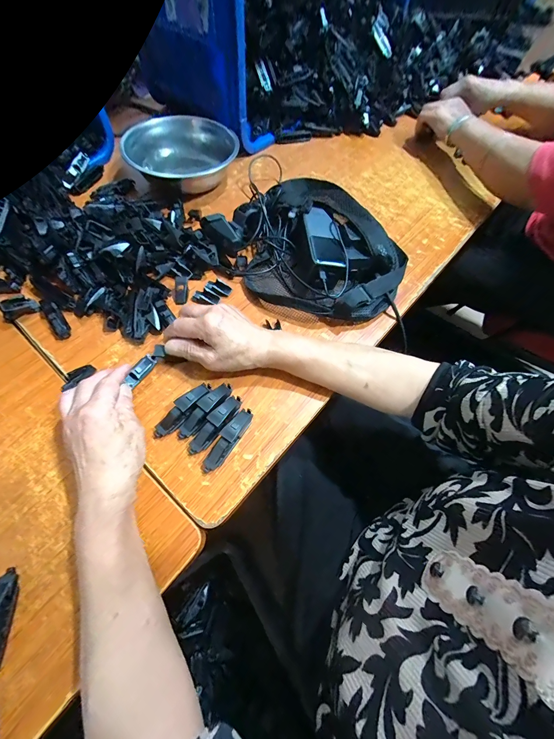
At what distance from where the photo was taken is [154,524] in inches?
11.79

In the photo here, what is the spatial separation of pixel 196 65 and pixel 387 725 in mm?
900

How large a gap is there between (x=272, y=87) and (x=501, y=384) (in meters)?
0.753

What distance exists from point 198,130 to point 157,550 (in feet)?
2.277

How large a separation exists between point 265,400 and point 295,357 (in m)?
0.066

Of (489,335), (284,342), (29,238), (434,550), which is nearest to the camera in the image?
(434,550)

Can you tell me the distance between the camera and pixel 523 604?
16.5 centimetres

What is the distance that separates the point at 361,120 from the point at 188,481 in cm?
81.9

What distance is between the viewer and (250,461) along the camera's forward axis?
1.080 feet

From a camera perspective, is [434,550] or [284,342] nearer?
[434,550]

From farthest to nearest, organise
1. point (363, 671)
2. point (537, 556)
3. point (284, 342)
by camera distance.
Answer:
point (284, 342), point (363, 671), point (537, 556)

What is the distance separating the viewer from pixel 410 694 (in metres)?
0.176

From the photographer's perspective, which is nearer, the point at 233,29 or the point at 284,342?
the point at 284,342

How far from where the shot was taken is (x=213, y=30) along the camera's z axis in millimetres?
486

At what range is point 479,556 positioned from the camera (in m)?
0.211

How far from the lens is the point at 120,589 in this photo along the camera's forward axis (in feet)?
0.778

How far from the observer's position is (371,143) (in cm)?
67.3

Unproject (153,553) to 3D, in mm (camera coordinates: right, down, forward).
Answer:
(-120, 180, 287)

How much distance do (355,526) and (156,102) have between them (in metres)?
0.971

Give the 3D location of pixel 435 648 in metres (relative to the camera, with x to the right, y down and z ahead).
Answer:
(0.102, 0.180, 0.189)

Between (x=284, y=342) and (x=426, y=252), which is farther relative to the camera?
(x=426, y=252)

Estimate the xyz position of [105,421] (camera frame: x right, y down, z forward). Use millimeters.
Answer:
(-163, 49, 280)

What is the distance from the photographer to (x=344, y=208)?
1.560 feet
